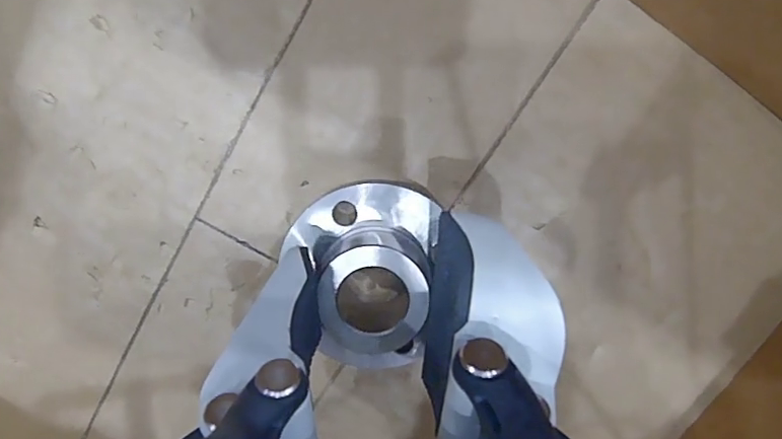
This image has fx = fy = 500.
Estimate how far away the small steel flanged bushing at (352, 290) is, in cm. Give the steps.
Real span ≈ 4.9 cm
Edges: (342, 362), (370, 179)
Span in the image = √((370 − 342)² + (362 − 179)²) = 185 px
Distance from the camera = focal length × real span ÷ span in the image = 500 × 4.9 ÷ 185 = 13.2 cm
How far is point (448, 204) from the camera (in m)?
0.145
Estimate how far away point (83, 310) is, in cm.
15.2
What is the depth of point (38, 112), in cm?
13.6
